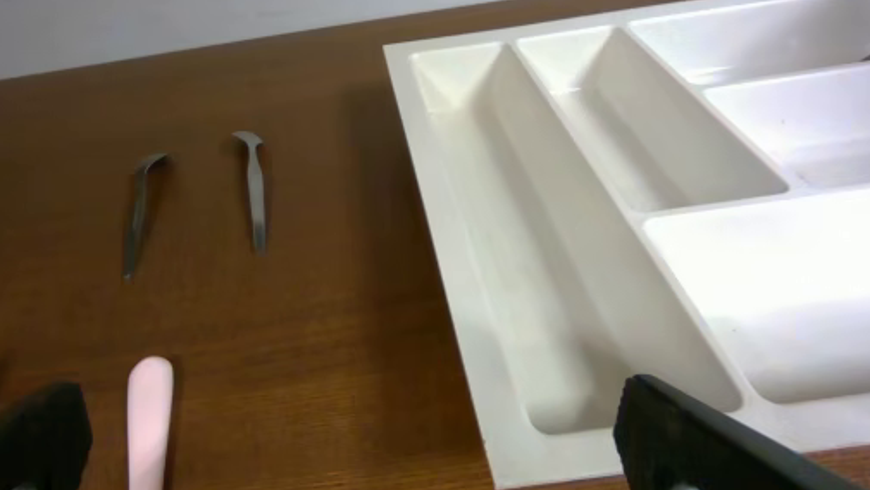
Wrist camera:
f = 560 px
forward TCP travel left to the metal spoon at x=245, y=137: 0.35 meters.
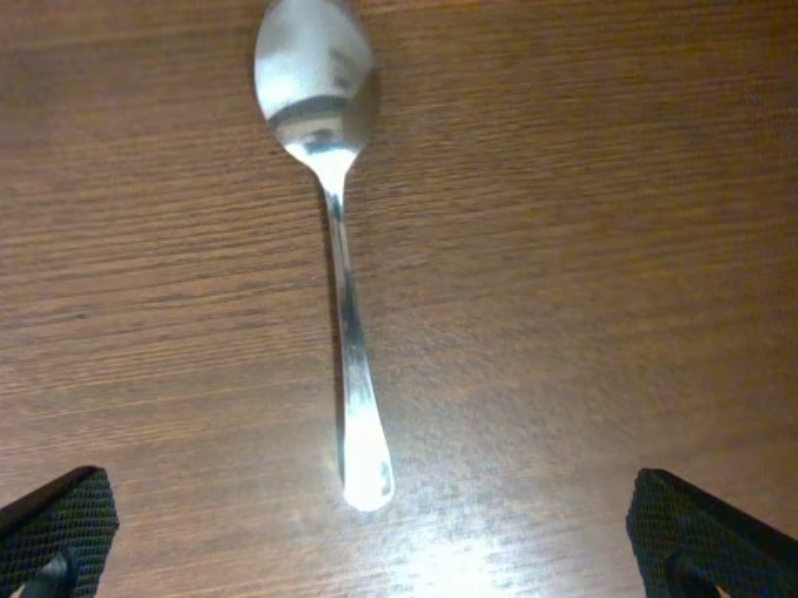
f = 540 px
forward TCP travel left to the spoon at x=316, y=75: 0.12 meters.
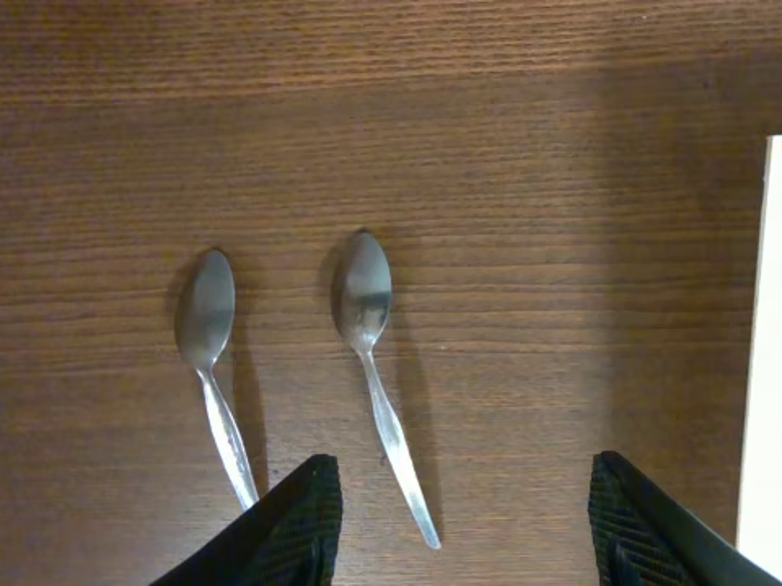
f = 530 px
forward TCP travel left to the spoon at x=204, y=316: 0.11 meters.
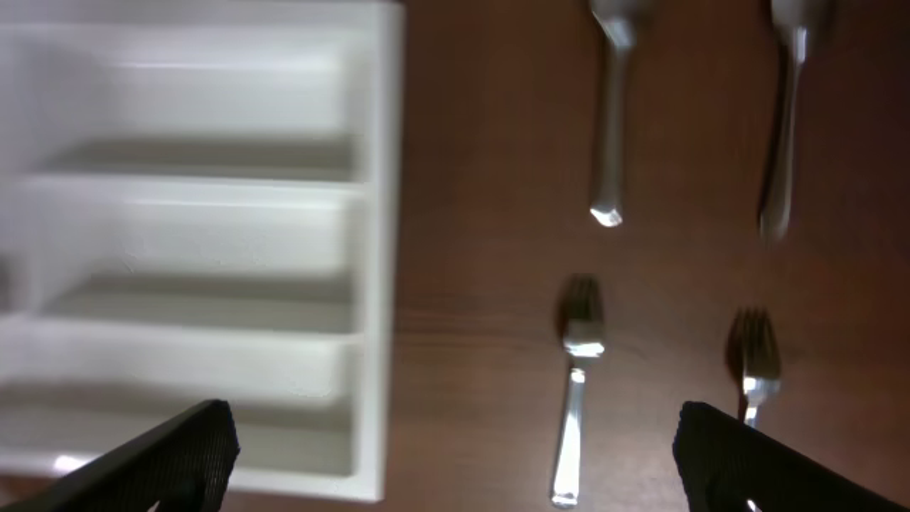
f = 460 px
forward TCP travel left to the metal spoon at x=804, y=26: 0.28 meters.
